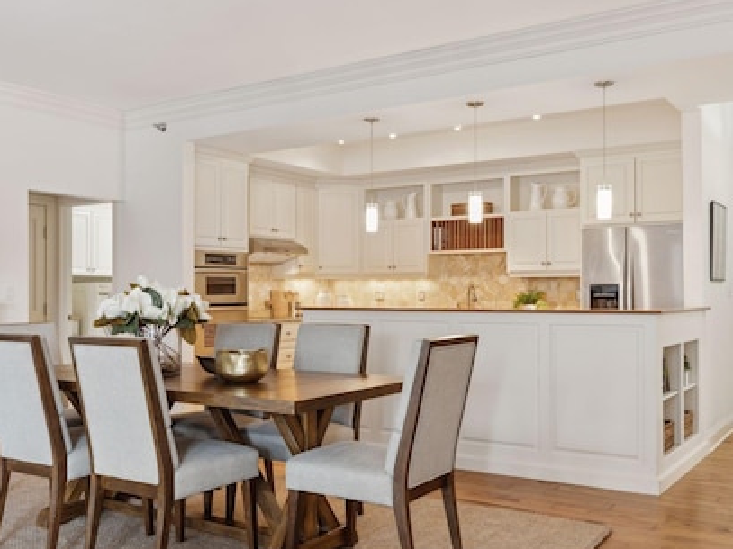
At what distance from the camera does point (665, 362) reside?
16.2 ft

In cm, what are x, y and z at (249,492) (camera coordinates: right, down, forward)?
(-46, 86, 316)

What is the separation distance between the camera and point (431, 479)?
9.71ft

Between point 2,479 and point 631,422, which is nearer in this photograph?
point 2,479

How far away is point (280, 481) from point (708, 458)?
9.44 feet

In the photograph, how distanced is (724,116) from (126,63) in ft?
14.7

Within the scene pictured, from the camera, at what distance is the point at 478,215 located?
229 inches

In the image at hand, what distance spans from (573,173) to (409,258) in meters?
1.75

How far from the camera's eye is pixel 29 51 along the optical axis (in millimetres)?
5002

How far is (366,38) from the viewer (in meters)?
4.93

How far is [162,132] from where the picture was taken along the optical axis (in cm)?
651

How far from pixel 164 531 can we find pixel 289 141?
4133 millimetres

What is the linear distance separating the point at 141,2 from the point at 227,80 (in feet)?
5.07

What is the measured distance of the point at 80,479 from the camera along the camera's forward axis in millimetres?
3540

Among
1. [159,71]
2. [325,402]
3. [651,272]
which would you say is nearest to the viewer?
[325,402]

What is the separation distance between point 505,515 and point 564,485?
2.71ft

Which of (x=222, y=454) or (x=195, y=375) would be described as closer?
(x=222, y=454)

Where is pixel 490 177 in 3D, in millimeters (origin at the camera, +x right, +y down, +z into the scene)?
(1174, -923, 7811)

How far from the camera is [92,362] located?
286 centimetres

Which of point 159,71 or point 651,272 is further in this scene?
point 651,272

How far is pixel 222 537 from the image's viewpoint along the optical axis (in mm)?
3451

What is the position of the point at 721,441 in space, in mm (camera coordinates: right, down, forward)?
(2564, 1217, 6020)

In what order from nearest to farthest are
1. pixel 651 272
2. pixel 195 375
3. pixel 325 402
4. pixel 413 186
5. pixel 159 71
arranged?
pixel 325 402 < pixel 195 375 < pixel 159 71 < pixel 651 272 < pixel 413 186
